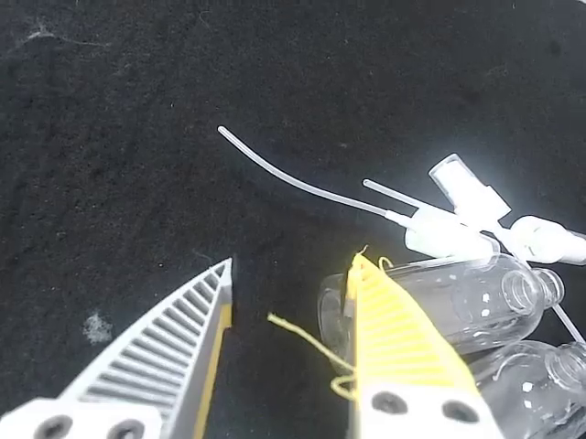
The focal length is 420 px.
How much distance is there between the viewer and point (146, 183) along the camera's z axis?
0.203 meters

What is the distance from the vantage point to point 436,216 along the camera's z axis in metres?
0.210

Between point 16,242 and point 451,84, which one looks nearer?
point 16,242

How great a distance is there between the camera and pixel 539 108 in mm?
278

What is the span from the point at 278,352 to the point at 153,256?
71mm

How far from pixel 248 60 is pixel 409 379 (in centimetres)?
20.7

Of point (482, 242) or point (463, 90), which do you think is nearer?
point (482, 242)

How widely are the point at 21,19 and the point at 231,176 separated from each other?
14.7 cm

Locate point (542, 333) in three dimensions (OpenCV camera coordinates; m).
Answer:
(0.131, 0.061, 0.211)

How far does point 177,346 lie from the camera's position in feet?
0.316

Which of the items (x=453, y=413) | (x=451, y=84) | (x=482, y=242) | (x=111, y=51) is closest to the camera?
(x=453, y=413)

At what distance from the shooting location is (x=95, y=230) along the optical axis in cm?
18.9

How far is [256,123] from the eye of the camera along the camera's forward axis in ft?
0.751

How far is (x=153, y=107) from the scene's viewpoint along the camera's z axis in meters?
0.221

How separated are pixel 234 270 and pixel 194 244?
0.88 inches

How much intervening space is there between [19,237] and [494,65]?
0.986 feet

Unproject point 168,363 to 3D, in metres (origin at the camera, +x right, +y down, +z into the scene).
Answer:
(-0.025, 0.033, 0.090)

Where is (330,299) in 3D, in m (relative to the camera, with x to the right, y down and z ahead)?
(0.021, 0.038, 0.182)

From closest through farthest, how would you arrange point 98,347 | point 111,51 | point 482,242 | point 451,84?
1. point 98,347
2. point 482,242
3. point 111,51
4. point 451,84

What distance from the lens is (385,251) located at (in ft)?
0.696

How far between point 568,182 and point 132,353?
0.270 metres

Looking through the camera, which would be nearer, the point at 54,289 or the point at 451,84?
the point at 54,289

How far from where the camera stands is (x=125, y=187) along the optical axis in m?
0.200
